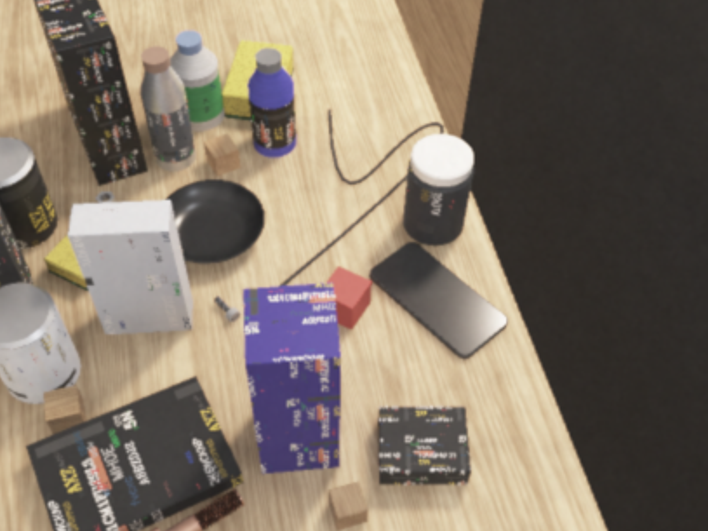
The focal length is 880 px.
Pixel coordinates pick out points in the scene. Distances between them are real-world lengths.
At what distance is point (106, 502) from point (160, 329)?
0.657 feet

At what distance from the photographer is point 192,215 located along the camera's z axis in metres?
1.027

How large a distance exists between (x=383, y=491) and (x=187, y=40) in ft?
1.857

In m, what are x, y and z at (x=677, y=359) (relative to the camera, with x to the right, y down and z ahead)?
(0.417, 0.121, 1.126)

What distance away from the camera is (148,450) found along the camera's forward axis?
0.826m

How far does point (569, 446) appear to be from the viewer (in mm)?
860

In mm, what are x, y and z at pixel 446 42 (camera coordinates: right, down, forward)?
(265, -638, 2538)

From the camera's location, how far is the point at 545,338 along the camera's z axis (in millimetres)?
1595

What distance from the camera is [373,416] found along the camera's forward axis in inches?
34.48

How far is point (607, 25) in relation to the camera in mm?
1172

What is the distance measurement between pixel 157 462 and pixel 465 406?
297mm

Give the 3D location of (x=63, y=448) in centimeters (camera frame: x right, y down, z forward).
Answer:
(-27.3, 17.2, 82.6)

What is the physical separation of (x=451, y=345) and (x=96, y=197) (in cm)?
44.9

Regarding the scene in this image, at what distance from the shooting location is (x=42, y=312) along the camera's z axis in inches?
32.01

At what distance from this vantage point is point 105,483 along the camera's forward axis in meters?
0.805

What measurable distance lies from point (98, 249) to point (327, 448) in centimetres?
28.1

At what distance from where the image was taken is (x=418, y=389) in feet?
2.940

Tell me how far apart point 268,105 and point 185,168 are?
13.6cm
